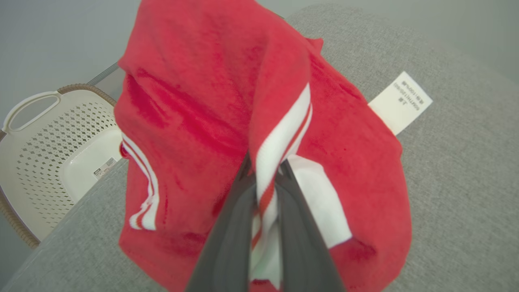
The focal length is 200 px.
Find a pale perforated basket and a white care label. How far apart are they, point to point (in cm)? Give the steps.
Pale perforated basket: at (44, 134), depth: about 41.6 cm
White care label: at (399, 101), depth: about 11.3 cm
Gap across the image: about 55.7 cm
Depth gap = 41.6 - 11.3 = 30.3 cm
Distance = sqrt(gap across the image^2 + depth gap^2) = sqrt(55.7^2 + 30.3^2) = 63.4 cm
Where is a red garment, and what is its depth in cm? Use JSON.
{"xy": [194, 101], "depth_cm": 12.9}
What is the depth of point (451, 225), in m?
0.118
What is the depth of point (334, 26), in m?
0.218
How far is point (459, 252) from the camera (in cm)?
11.1
